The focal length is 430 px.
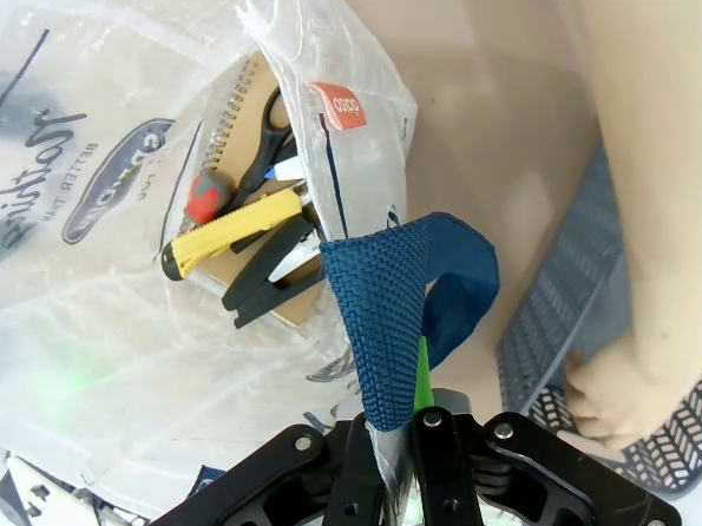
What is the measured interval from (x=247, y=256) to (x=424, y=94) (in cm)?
21.0

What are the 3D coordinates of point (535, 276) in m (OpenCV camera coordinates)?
(0.161, 0.012, 0.351)

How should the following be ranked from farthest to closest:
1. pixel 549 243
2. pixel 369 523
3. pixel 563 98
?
pixel 549 243
pixel 563 98
pixel 369 523

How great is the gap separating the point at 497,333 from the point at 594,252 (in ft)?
0.477

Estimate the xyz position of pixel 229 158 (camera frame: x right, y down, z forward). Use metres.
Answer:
(-0.108, -0.093, 0.362)

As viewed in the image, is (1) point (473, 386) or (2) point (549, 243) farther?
(1) point (473, 386)

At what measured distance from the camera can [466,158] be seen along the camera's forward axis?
13.05 inches

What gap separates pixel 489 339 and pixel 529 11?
11.44 inches

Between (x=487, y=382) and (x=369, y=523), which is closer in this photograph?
(x=369, y=523)

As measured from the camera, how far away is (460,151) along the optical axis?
33.1 cm

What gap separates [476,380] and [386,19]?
1.095 ft

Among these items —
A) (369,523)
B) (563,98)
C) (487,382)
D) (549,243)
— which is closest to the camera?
(369,523)

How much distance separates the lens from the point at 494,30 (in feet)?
0.969

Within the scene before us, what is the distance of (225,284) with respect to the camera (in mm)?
397

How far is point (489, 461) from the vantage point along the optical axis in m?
0.092

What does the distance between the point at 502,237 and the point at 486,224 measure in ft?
0.058

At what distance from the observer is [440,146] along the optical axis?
0.332m

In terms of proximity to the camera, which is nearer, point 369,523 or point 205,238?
point 369,523

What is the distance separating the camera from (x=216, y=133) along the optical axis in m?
0.357

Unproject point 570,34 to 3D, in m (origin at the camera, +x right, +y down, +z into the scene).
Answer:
(0.180, -0.189, 0.285)

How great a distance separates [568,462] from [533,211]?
288 millimetres

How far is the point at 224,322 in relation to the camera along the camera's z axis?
0.397m

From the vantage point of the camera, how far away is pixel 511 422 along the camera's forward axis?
97 millimetres
